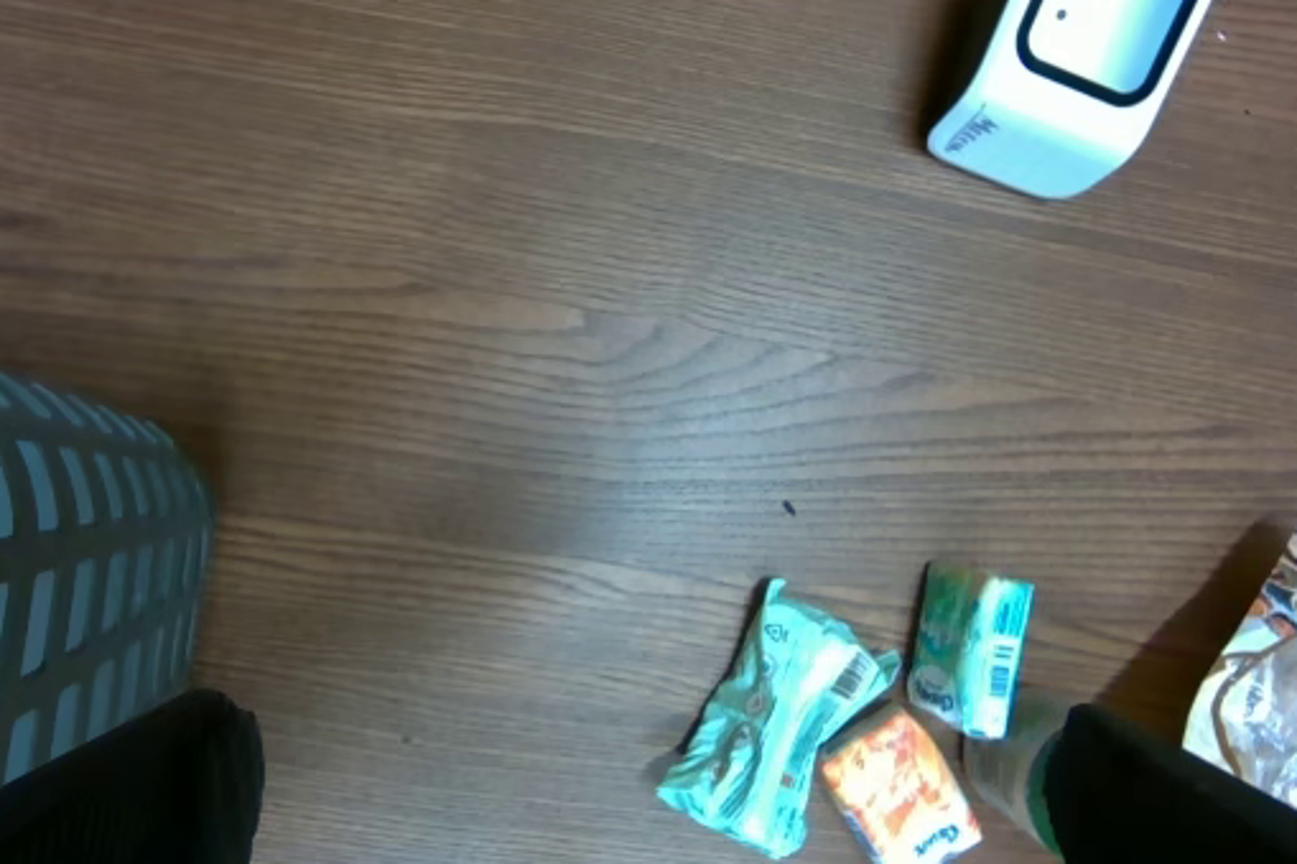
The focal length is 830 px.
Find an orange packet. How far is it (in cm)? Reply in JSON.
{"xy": [888, 778], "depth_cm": 40.5}
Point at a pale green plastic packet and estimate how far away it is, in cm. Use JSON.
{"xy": [809, 676], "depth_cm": 39.6}
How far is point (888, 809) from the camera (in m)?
0.405
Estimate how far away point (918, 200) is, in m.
0.436
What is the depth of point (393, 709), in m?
0.398
